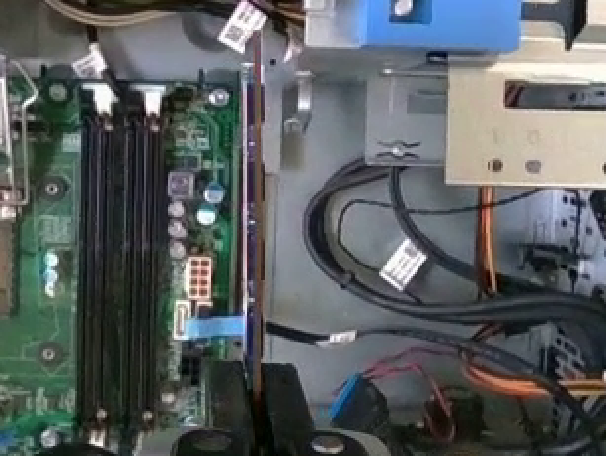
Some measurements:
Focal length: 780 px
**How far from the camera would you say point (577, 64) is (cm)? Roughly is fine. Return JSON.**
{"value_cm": 21}

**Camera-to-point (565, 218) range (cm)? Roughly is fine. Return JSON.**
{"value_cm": 37}

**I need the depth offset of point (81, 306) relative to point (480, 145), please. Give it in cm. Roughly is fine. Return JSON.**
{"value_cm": 13}

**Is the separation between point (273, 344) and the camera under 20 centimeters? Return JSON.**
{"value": false}

